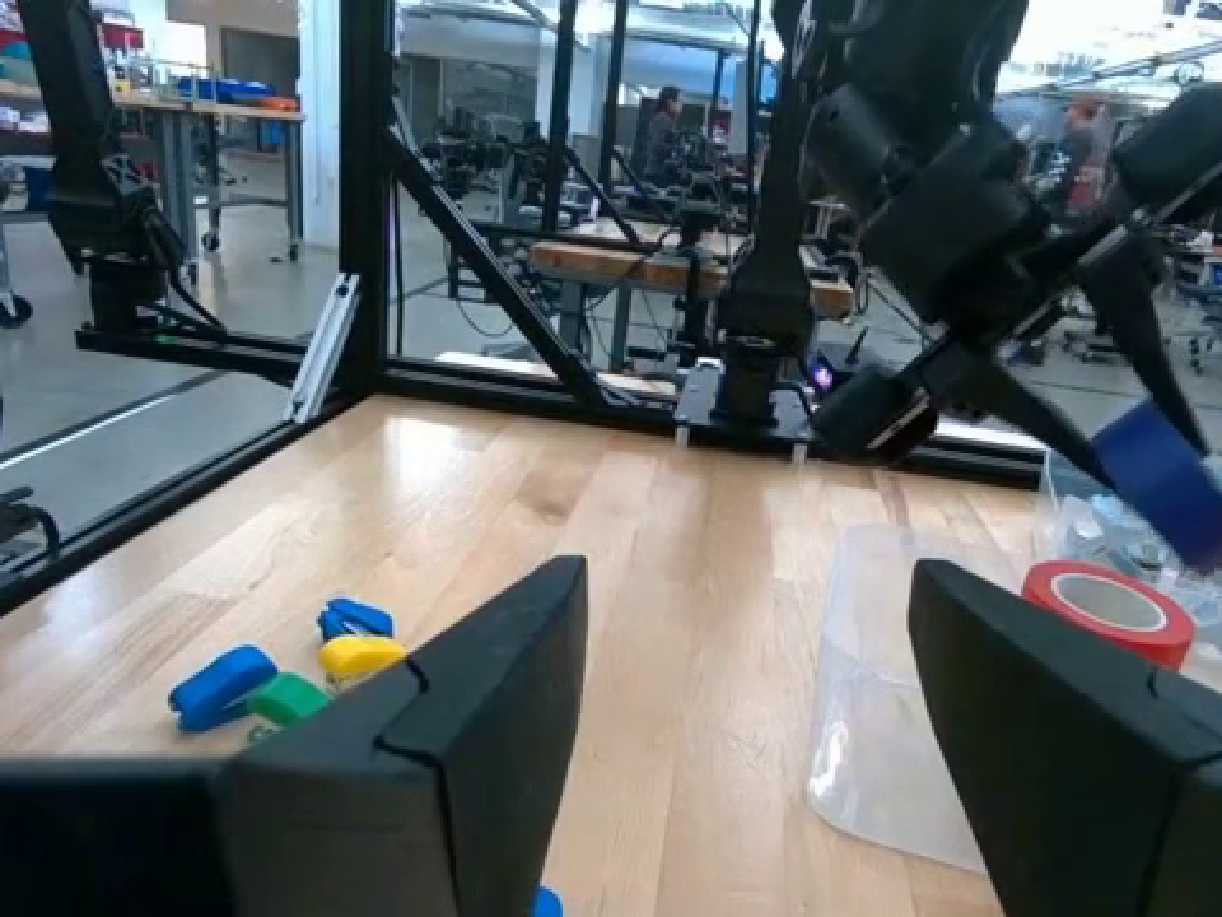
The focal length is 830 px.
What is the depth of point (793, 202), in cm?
66.9
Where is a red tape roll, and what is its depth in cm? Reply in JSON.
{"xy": [1095, 597], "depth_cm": 33.6}
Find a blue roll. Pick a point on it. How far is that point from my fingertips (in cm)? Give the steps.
Where the fingertips would meet: pixel (767, 601), depth ~ 10.9 cm
Blue roll: pixel (1169, 487), depth ~ 27.6 cm
Ahead = object depth - fingertip depth = 27.6 - 10.9 = 16.7 cm
Right of the fingertips ~ 15.2 cm
Down from the fingertips ~ -1.0 cm
Distance = sqrt(ahead**2 + right**2 + down**2) = sqrt(16.7**2 + 15.2**2 + (-1.0)**2) = 22.6 cm
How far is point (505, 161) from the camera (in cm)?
288.6
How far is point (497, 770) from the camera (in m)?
0.073
